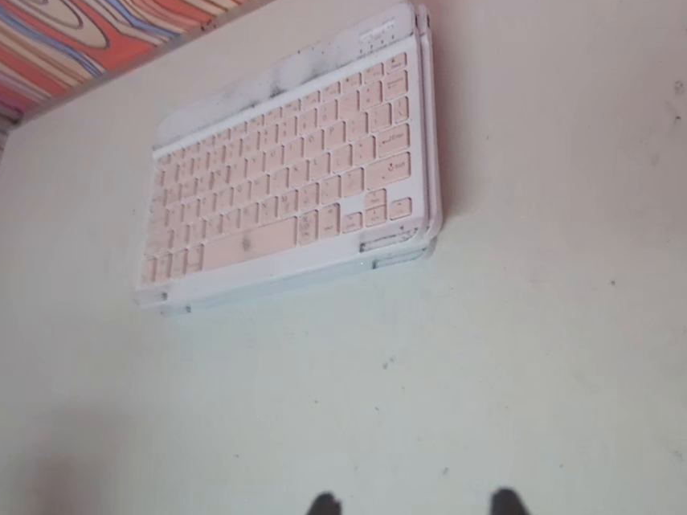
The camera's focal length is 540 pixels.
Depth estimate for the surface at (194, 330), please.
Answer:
43.2 cm
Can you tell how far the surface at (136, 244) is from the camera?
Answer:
51.1 cm
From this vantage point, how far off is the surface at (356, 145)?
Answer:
33.3 cm
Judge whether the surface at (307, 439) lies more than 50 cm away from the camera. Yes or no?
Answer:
no
